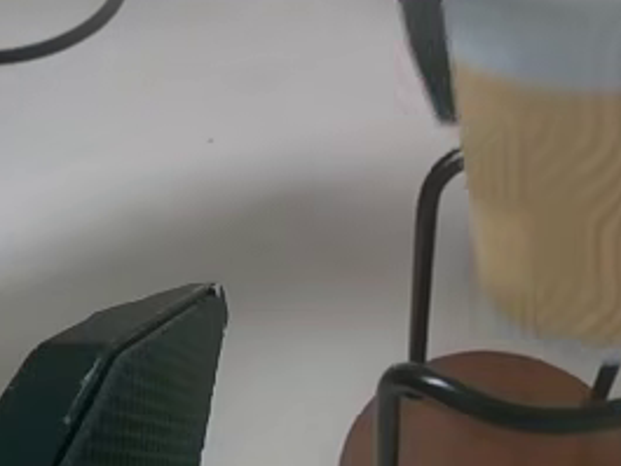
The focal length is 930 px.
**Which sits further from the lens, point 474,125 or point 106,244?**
point 106,244

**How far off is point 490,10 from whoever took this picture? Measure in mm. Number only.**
177

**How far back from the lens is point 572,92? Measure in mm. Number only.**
177

